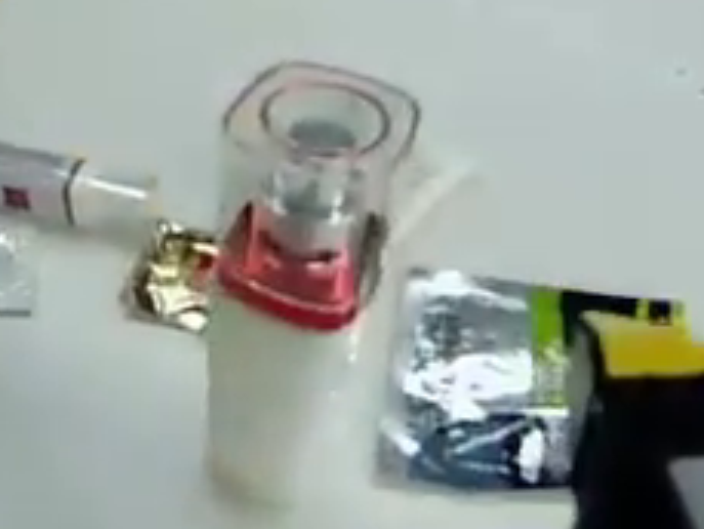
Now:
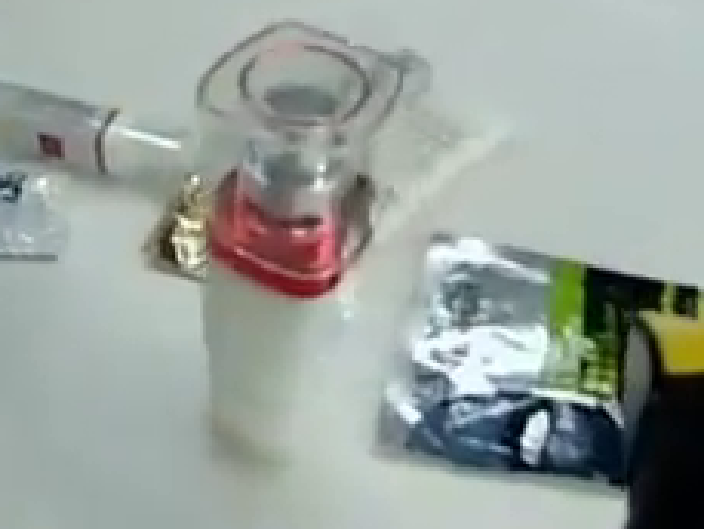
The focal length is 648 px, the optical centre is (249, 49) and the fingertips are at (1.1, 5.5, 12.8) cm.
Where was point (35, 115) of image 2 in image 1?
out of view
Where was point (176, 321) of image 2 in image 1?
[162, 370]
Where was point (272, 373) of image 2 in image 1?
[281, 412]
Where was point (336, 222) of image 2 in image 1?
[354, 255]
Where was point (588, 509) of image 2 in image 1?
[562, 521]
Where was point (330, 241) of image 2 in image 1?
[347, 274]
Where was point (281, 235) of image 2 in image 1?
[297, 269]
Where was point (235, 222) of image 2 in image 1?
[249, 258]
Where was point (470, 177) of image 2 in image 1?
[440, 213]
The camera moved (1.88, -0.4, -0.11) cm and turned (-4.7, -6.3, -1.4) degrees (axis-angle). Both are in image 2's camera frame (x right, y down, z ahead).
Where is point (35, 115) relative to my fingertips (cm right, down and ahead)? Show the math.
Match in image 1: out of view, so can't triangulate
Depth by eye ≈ 32.9 cm
Right of the camera ≈ -11.3 cm
Down from the camera ≈ 3.5 cm
From the fingertips = (right, down, depth) - fingertips = (-11.3, 3.5, 32.9) - (1.1, 5.5, 12.8) = (-12.4, -2.0, 20.1) cm
Would the fingertips close on that exact spot? no
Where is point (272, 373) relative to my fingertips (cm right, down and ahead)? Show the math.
Match in image 1: (281, 412)
Lens distortion: significant, but it mostly cancels in the depth
With the camera's turn undone = (281, 412) rotated by (4.7, 6.3, 1.4) degrees = (342, 350)
Shift in x = 342 - 272 = 70 px
Pixels from centre = 342 - 249 = 93 px
Depth = (focal length × move right - pixels from centre × move ahead) / shift = (648 × 1.88 - 93 × (-0.11)) / 70 = (1218.24 - (-10.23)) / 70 = 1228.47 / 70 = 17.5 cm
Right of the camera ≈ 0.7 cm
Down from the camera ≈ 9.6 cm
From the fingertips = (right, down, depth) - fingertips = (0.7, 9.6, 17.5) - (1.1, 5.5, 12.8) = (-0.4, 4.1, 4.7) cm
Would the fingertips close on that exact spot? no
